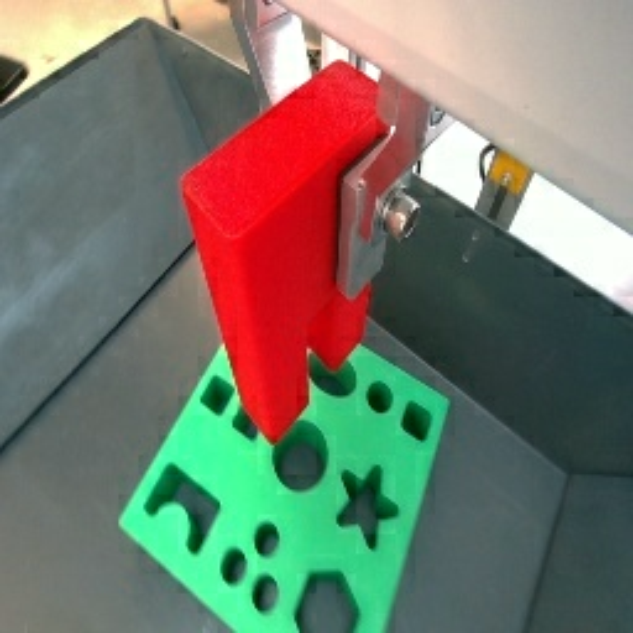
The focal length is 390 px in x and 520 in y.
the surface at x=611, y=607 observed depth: 31.6 cm
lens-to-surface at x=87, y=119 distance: 46.3 cm
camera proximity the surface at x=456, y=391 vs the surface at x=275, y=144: The surface at x=275, y=144
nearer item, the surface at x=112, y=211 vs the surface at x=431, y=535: The surface at x=431, y=535
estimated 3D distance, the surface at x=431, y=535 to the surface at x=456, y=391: 12.9 cm
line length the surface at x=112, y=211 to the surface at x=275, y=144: 43.0 cm
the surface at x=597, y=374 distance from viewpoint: 35.1 cm
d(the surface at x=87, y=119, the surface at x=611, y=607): 64.7 cm
